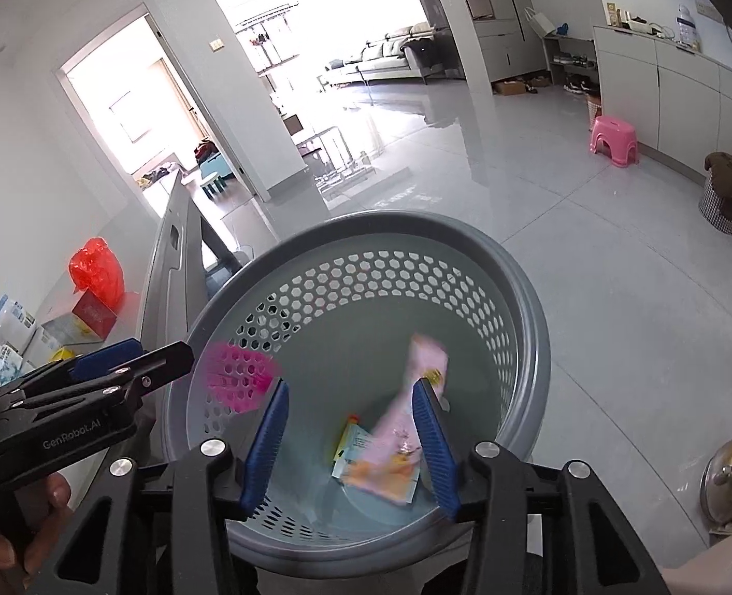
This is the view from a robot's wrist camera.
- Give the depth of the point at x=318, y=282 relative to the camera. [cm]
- I'd estimate 30.7 cm.
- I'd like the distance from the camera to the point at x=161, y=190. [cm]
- The point at x=161, y=190 sits about 73.7 cm away.
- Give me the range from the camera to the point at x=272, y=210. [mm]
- Its depth is about 2186 mm.
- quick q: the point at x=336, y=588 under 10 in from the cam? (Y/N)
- N
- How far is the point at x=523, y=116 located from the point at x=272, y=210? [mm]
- About 2120 mm apart.
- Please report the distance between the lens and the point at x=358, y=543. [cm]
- Roughly 10.3 cm.
